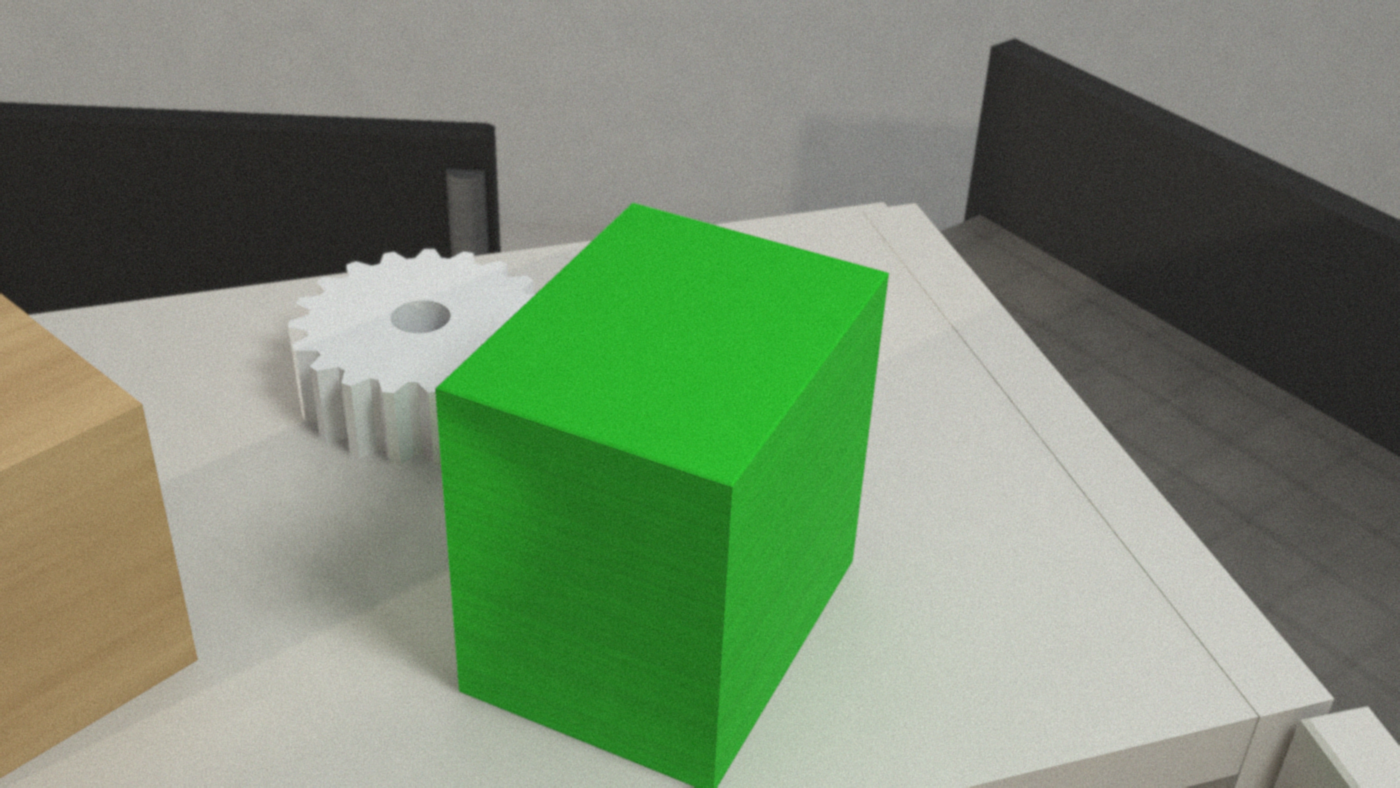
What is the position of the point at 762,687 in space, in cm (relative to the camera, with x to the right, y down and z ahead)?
(1.1, 5.1, 27.4)

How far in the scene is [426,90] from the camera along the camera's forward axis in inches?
100.47

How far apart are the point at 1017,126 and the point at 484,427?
71.2 centimetres

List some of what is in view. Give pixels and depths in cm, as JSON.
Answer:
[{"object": "block", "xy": [658, 485], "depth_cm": 23.1}]

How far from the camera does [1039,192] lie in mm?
905

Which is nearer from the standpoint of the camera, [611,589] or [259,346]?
[611,589]

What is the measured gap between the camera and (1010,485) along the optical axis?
1.094 ft

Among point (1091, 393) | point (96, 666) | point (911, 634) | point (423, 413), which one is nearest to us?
point (96, 666)

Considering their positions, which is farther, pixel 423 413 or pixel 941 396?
pixel 941 396

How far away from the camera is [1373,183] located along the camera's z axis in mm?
2611

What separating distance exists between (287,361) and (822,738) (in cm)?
15.8

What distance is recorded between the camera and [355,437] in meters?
0.33

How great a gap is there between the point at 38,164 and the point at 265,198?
6.46 inches

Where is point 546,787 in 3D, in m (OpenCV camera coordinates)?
(-0.026, 0.066, 0.265)

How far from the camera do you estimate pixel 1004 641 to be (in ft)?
0.97

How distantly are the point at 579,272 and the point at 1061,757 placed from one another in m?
0.12

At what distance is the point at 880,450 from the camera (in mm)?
342

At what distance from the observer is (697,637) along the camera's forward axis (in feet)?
0.80
